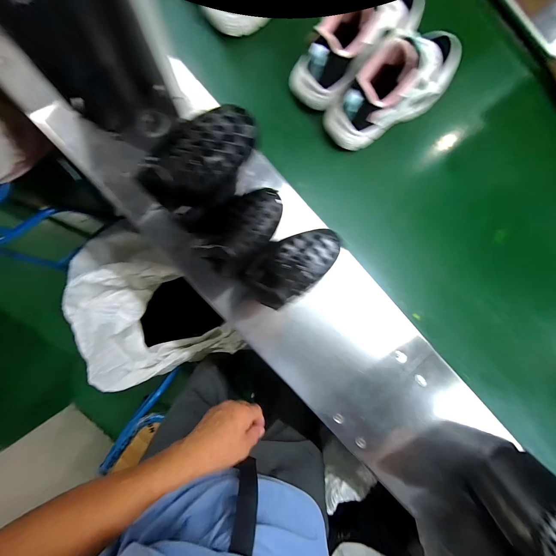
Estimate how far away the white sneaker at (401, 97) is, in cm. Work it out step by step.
Opposite edges: (447, 31), (340, 147)
True size across the line of sight ≈ 25.9 cm
Size in the image = √((447 − 340)² + (147 − 31)²) = 158 px
Focal length ≈ 250 px
Depth = focal length × true size / size in the image = 250 × 25.9 / 158 = 41.0 cm
